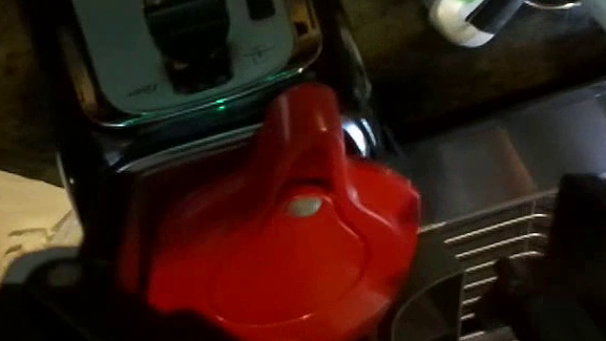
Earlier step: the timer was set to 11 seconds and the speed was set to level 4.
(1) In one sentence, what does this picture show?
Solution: A close view from above of a shiny appliance with a control dial and a bright red plastic part, beside a metal surface with slots.
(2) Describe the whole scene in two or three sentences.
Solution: A countertop appliance with a dark knob on a pale panel and a large red plastic part fills the left and middle of the view. To its right is a shiny metal surface with a row of slots or bars, and a white and dark object sits near the top. The image is dim and a little blurry, with dark shapes along the bottom edge.
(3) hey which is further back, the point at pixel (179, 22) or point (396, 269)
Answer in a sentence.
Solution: Point (396, 269) is the farther one.
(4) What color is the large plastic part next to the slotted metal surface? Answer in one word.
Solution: Red
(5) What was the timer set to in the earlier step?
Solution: 11 seconds
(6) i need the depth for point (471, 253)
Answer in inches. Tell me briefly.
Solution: Roughly 23.1 inches from the viewpoint.
